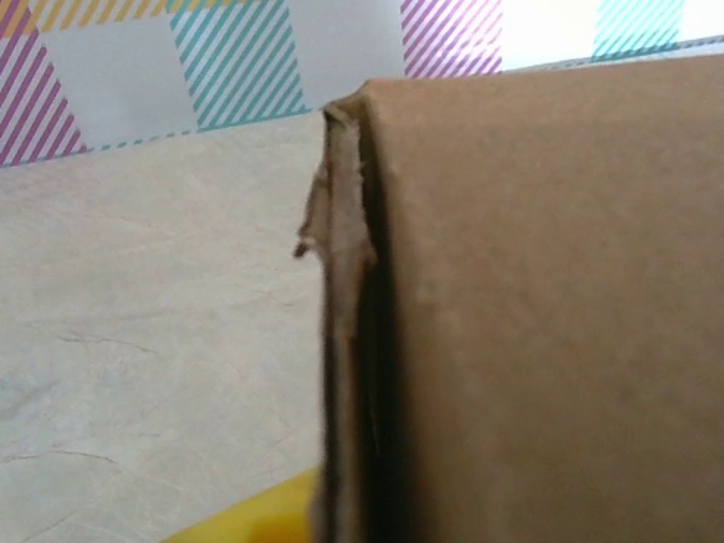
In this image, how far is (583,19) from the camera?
0.489m

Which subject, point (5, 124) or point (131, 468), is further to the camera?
point (5, 124)

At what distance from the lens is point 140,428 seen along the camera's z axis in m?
0.224

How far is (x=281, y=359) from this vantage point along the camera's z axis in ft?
0.805

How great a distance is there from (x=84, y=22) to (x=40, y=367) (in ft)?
0.892

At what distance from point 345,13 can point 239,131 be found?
124 millimetres

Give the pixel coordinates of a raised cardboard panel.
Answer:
(586, 356)

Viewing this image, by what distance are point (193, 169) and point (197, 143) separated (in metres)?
0.043

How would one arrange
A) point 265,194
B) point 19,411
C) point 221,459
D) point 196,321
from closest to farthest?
1. point 221,459
2. point 19,411
3. point 196,321
4. point 265,194

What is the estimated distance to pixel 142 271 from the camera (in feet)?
1.002

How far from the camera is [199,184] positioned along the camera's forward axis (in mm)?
376

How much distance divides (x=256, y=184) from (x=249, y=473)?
8.23 inches

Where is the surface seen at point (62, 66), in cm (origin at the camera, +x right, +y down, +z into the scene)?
(-21.7, -14.8, 42.4)

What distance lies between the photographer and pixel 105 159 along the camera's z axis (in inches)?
16.45

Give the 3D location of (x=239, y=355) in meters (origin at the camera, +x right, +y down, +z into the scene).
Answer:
(-0.052, 0.036, 0.250)

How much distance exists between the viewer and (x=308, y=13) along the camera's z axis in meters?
0.439

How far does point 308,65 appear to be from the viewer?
1.512 ft

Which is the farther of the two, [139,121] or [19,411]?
[139,121]
